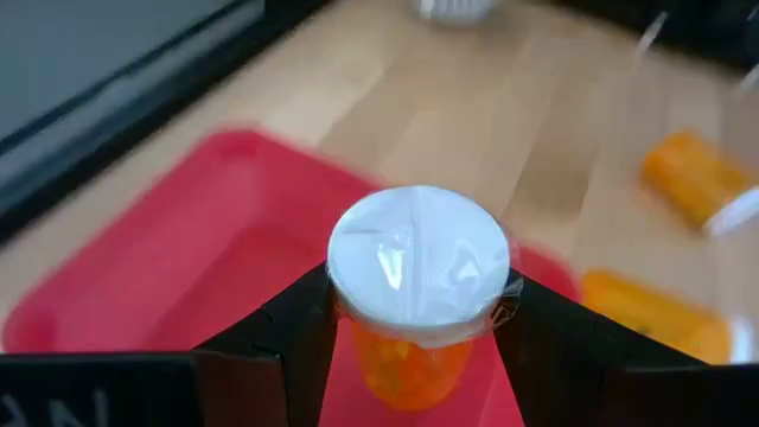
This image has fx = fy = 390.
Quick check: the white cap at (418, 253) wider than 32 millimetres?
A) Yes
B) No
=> A) Yes
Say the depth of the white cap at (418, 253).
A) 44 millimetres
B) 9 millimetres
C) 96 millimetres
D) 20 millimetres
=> C) 96 millimetres
